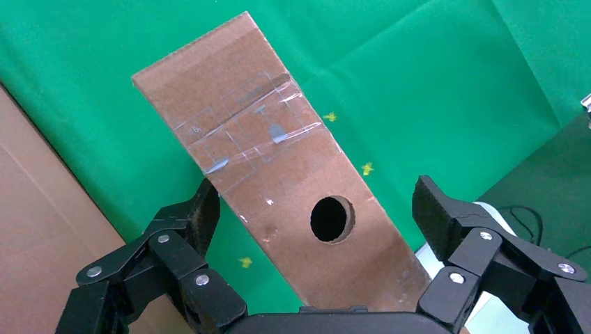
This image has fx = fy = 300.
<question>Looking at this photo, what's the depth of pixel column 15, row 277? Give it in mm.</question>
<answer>235mm</answer>
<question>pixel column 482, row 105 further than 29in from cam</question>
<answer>No</answer>
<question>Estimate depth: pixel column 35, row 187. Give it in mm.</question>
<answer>245mm</answer>
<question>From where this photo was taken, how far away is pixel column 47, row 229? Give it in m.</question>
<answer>0.244m</answer>
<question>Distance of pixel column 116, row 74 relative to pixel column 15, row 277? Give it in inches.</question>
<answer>8.1in</answer>
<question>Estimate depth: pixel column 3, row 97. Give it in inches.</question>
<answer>11.2in</answer>
